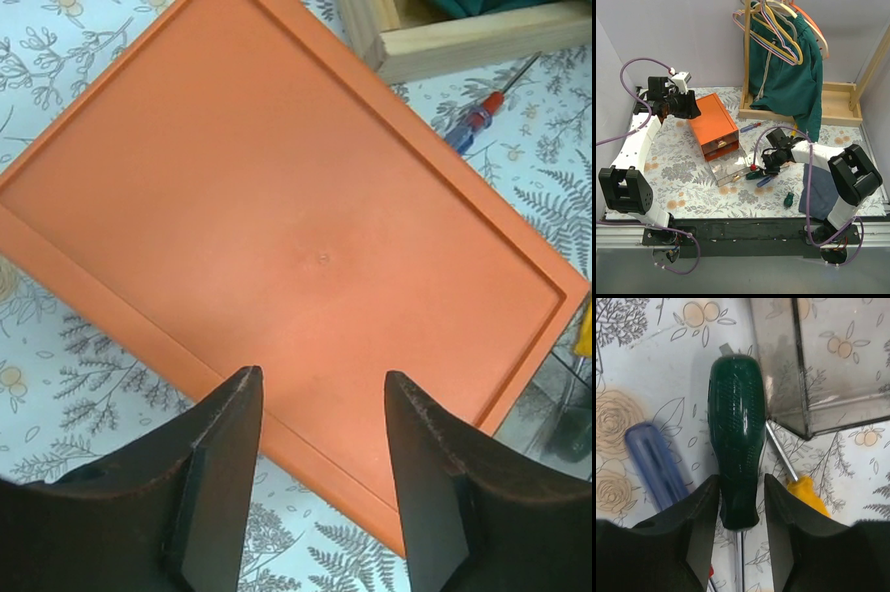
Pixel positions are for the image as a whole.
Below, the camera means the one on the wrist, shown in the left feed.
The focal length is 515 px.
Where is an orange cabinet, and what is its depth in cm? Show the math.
Position in the image: (285, 248)
Endpoints: (94, 85), (512, 403)
Size in the image = sqrt((512 - 94)^2 + (403 - 85)^2) = 525 px
Physical size: about 22.7 cm
Distance = focal length * physical size / size in the image = 515 * 22.7 / 525 = 22.3 cm
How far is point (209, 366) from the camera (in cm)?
21.0
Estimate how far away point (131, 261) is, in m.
0.204
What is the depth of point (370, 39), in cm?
34.8
